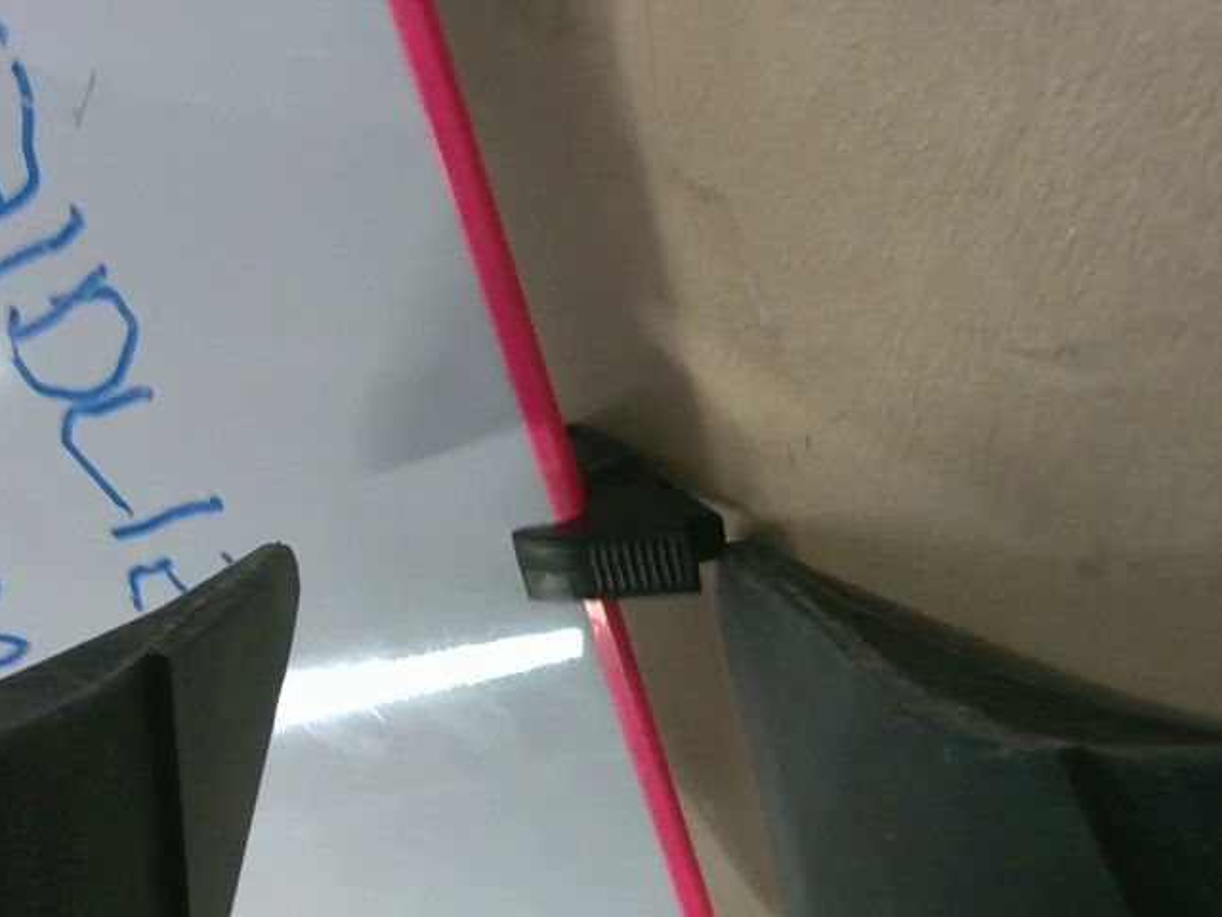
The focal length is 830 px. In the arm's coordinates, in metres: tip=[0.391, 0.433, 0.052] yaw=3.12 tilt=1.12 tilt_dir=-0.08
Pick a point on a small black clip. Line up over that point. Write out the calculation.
Small black clip: pixel (617, 545)
Where the gripper would land: (534, 546)
Error right in the image ≈ 0.015 m
Error up in the image ≈ 0.013 m
Image right, in the arm's axes = (cos(yaw), sin(yaw)) = (cos(3.12), sin(3.12)) = (-1.000, 0.022)
Image up, in the arm's axes = (-sin(yaw), cos(yaw)) = (-0.022, -1.000)
Move = error right · image right + error up · image up = 0.015 · (-1.000, 0.022) + 0.013 · (-0.022, -1.000) = (-0.015, -0.013) m
New position = tip + move = (0.391, 0.433) + (-0.015, -0.013) = (0.376, 0.420) m
Distance to move = √((-0.015)² + (-0.013)²) = 0.01985 m
Lined up before moving (within 0.02 m)? 0.01985 < 0.02, so yes
